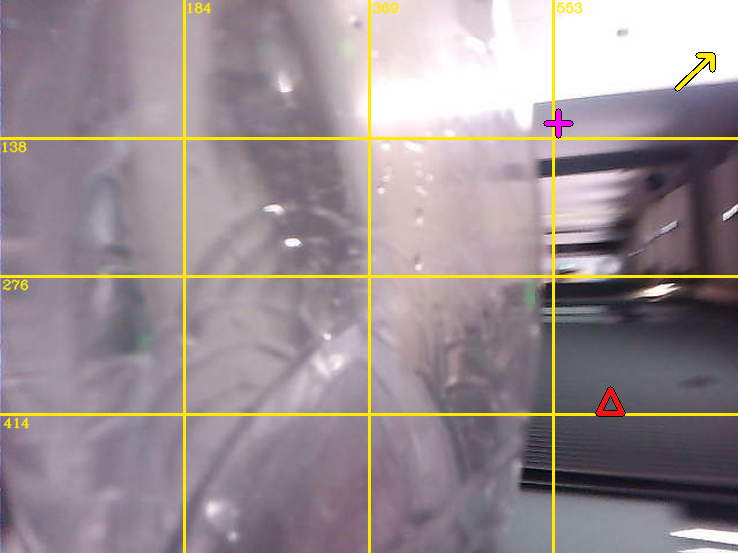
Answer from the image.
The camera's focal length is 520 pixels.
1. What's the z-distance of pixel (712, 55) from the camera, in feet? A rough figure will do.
About 13 feet.
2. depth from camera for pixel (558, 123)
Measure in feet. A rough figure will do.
About 17 feet.
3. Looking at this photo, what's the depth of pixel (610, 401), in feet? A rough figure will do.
About 8 feet.
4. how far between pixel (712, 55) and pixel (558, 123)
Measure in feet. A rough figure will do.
About 4 feet.
